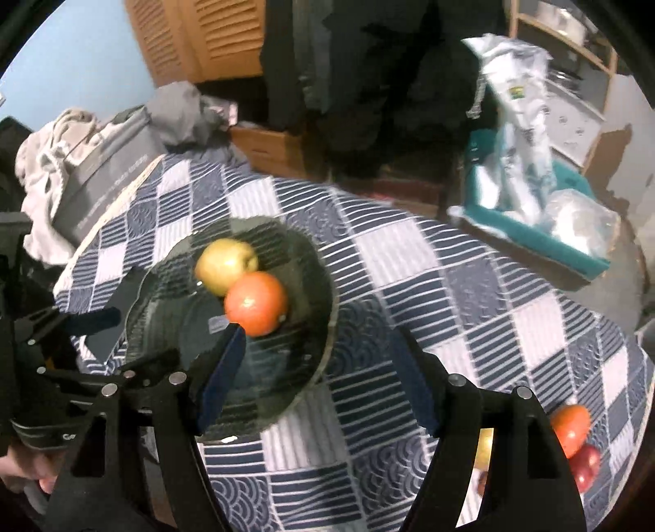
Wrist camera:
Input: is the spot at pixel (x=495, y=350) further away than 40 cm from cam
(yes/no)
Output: no
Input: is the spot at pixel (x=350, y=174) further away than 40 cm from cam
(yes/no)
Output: yes
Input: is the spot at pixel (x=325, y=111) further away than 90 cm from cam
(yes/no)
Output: no
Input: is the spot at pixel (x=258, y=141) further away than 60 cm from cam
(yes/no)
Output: yes
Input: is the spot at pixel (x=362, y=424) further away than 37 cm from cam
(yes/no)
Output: no
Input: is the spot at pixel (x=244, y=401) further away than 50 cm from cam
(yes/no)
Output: no
